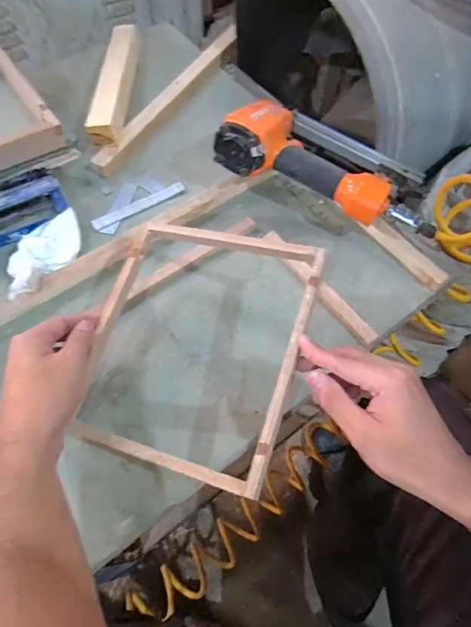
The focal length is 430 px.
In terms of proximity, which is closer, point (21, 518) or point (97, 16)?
point (21, 518)

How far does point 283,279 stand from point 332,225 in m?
0.102

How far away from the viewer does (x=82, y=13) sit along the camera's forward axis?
1.049 m

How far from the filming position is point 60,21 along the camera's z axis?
1031 millimetres

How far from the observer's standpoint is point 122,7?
42.82 inches

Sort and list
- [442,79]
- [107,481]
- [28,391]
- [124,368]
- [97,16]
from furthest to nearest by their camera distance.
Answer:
[97,16]
[442,79]
[124,368]
[107,481]
[28,391]

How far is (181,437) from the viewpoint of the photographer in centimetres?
39.7

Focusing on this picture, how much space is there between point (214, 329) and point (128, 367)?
0.093 meters

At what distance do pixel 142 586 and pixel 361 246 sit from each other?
0.676 metres

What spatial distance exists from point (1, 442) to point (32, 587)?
0.294 ft

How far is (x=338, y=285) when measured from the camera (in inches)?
18.63

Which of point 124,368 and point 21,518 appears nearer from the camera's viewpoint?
point 21,518

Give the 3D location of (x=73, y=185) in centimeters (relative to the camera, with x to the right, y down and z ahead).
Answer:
(-19.5, -15.6, 54.0)

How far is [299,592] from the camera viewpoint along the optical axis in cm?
73.7

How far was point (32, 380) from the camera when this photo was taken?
31.9 cm

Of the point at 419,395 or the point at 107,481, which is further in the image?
the point at 107,481

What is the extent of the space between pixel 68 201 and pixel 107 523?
351 mm

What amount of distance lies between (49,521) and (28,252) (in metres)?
0.281

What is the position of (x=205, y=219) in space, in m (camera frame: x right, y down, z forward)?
(-0.035, -0.115, 0.528)

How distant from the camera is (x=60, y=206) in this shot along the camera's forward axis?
50.6 cm

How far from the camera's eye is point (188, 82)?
2.062 feet

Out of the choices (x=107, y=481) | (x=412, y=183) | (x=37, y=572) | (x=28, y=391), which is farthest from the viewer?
(x=412, y=183)

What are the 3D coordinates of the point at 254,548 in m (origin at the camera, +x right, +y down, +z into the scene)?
(0.036, 0.419, 0.767)
